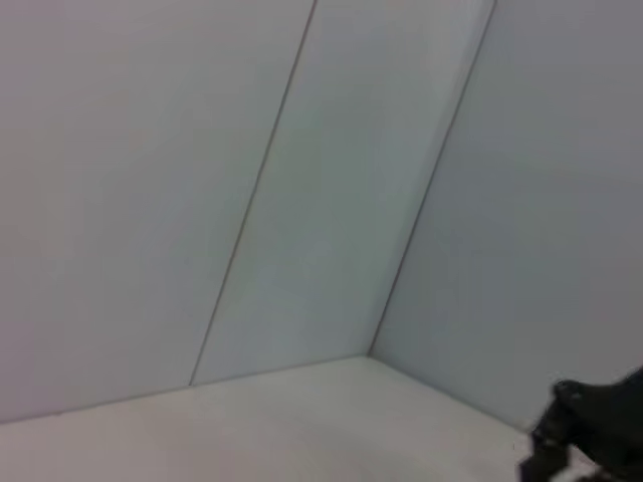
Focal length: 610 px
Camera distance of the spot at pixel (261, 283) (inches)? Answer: 23.9 inches
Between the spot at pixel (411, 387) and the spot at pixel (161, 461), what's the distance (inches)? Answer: 17.7 inches
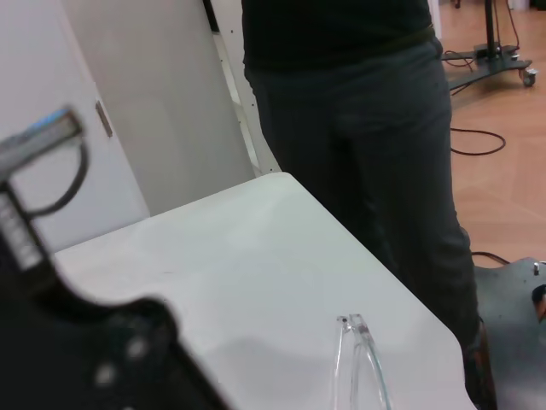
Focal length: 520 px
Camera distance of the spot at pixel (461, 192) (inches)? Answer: 75.9 inches
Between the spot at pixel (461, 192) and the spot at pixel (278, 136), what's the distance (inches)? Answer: 46.9 inches
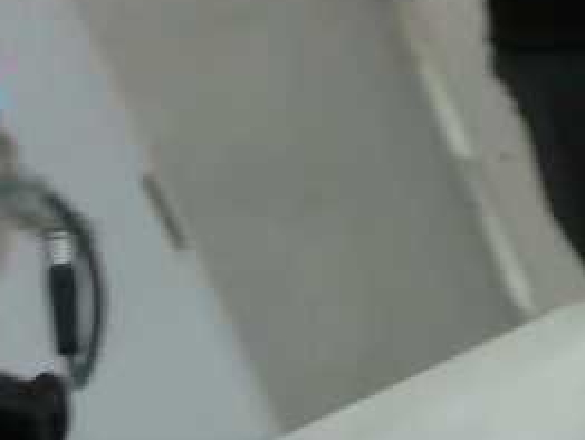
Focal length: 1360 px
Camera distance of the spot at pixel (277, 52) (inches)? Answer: 65.8 inches
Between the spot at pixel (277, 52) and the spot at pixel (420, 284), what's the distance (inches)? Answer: 13.7 inches
